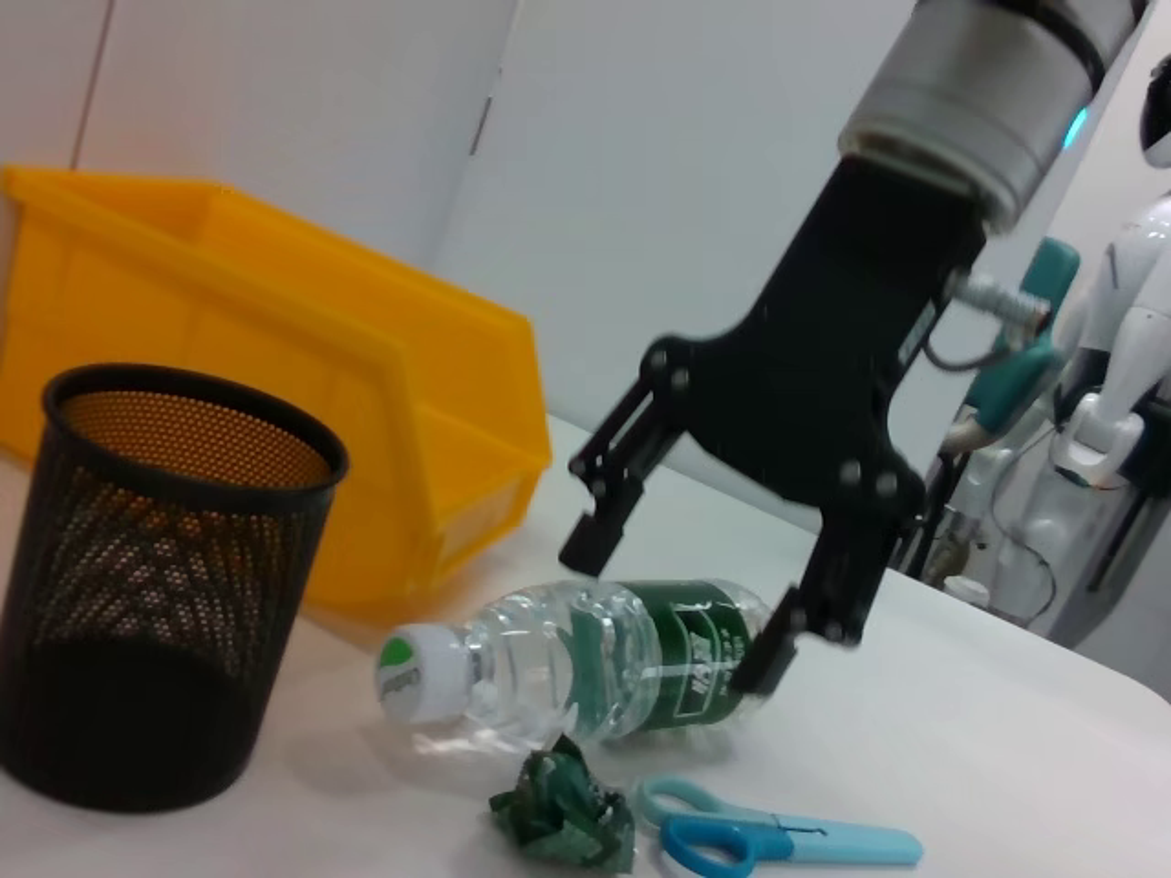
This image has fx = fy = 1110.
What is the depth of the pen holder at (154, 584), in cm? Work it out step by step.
Actual size ≈ 13.0 cm
Opposite edges: (121, 813), (206, 375)
Size in the image = sqrt((206 - 121)^2 + (813 - 375)^2) = 446 px
Depth = focal length * actual size / size in the image = 1110 * 13.0 / 446 = 32.4 cm
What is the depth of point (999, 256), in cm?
75.5
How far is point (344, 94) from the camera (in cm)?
65.5
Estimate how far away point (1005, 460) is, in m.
2.016
